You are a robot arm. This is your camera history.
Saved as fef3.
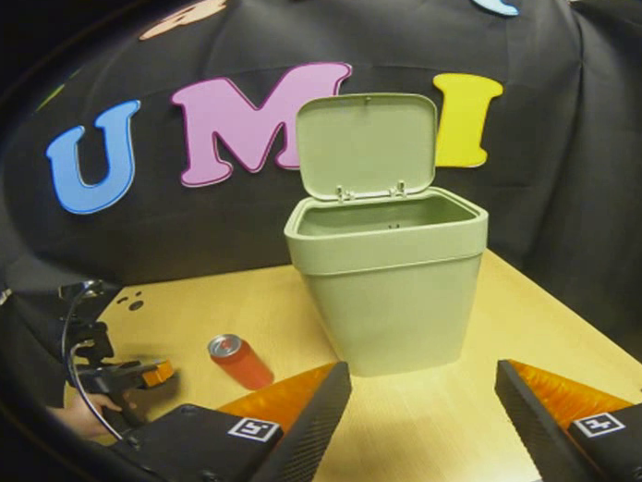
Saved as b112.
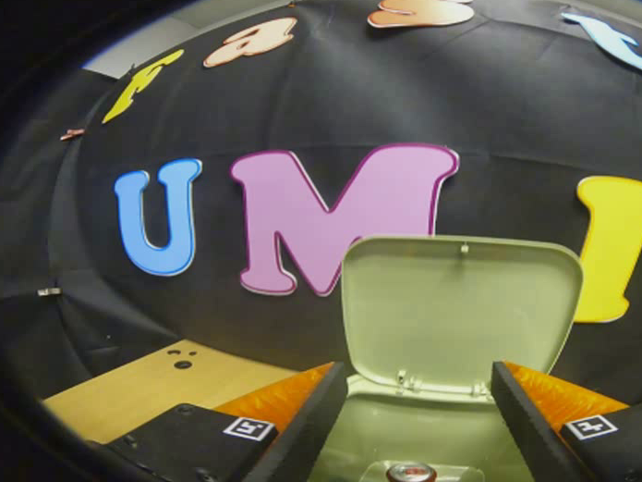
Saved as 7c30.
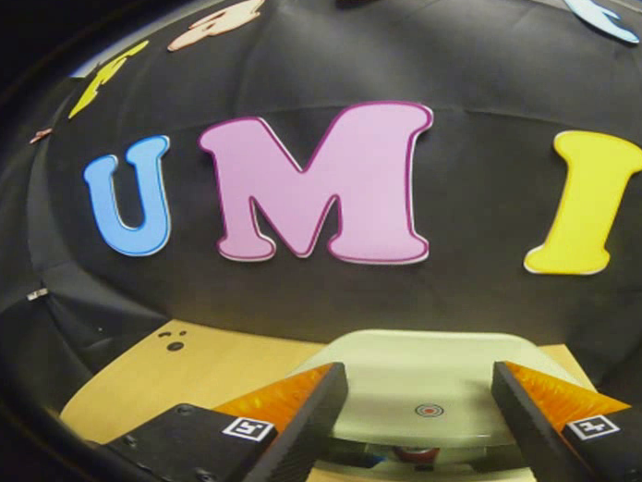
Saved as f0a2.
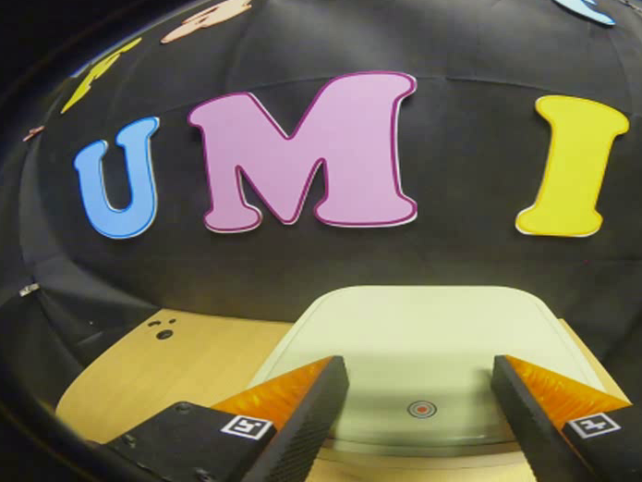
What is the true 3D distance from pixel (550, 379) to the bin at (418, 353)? 9.7 cm
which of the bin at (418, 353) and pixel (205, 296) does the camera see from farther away pixel (205, 296)
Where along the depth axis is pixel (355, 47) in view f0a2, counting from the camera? 33.8 cm
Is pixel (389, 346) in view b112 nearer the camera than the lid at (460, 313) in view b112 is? no
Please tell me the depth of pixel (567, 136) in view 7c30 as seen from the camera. 27.9 cm
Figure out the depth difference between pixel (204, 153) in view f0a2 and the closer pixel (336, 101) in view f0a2 8.8 cm
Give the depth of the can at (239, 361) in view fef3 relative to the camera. 36.9 cm
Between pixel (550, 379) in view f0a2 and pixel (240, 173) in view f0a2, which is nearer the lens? pixel (550, 379) in view f0a2
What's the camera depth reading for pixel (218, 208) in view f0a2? 51.9 cm
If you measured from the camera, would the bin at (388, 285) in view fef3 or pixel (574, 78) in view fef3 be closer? the bin at (388, 285) in view fef3
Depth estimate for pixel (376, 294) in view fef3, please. 30.1 cm
